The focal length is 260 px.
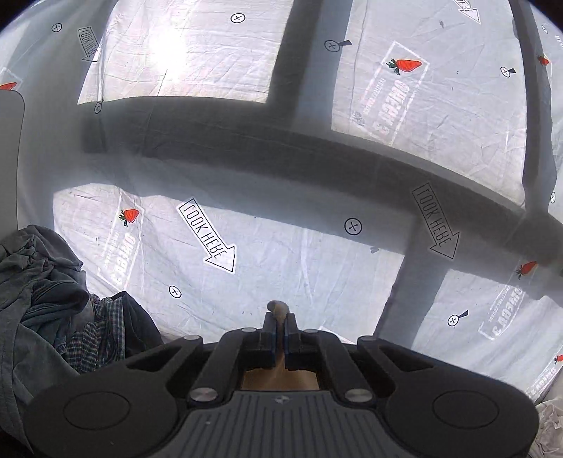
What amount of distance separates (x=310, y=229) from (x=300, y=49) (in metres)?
0.321

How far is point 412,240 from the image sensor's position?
0.405 meters

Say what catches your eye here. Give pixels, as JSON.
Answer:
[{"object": "beige stretchy knit garment", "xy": [278, 308]}]

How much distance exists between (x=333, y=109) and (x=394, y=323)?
1.289 feet

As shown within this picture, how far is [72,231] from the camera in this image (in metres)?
0.458

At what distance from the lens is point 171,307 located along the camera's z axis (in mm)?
516

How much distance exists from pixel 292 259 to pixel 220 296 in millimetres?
157

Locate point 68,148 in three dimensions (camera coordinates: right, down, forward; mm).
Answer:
(-481, -247, 412)

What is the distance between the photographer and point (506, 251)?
1.255 ft

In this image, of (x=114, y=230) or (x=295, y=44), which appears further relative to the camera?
(x=114, y=230)

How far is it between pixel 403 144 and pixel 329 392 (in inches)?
16.88

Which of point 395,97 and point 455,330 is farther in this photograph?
point 455,330

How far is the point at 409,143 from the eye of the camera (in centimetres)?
37.3

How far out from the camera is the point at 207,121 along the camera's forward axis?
0.392 m

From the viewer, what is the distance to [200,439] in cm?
4.4

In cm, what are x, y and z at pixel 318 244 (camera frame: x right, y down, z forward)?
(6.2, -2.1, 42.9)

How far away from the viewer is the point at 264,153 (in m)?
0.398
